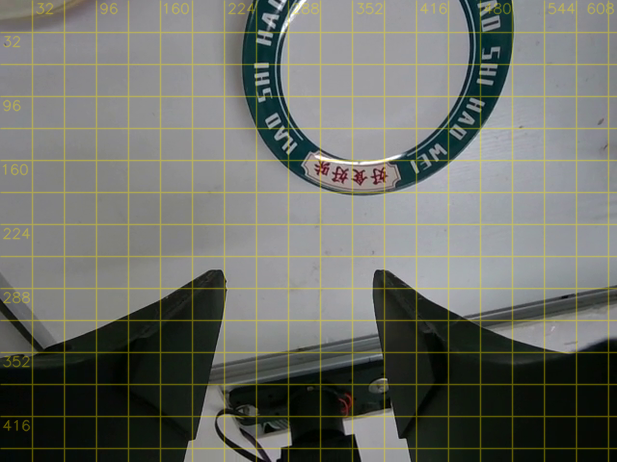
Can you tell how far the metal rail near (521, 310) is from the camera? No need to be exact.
435 millimetres

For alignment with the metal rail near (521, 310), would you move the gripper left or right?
Right

